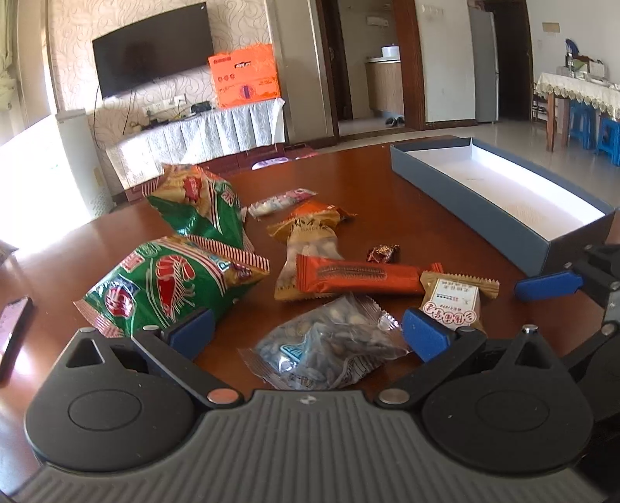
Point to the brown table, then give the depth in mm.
(388,201), 348 millimeters
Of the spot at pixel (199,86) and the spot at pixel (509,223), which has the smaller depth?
The spot at pixel (509,223)
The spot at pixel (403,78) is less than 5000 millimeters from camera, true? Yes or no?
Yes
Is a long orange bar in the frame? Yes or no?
Yes
